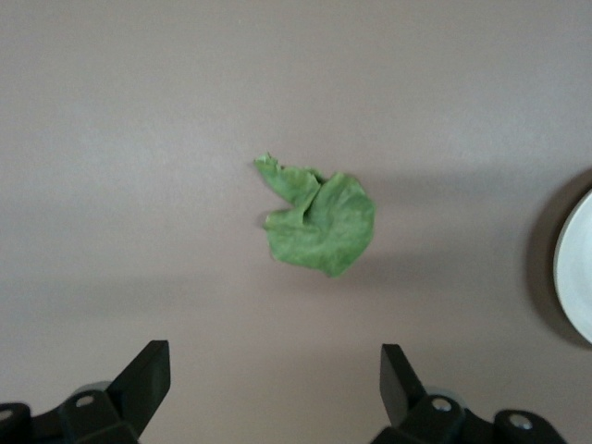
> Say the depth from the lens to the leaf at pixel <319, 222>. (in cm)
Looks like 34.8 cm.
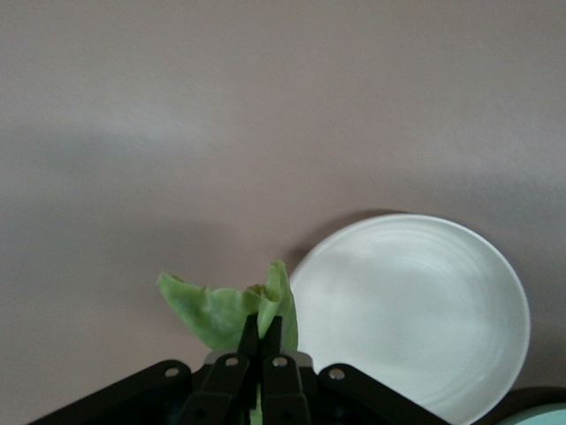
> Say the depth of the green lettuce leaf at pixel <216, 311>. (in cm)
Looks like 16.3 cm.
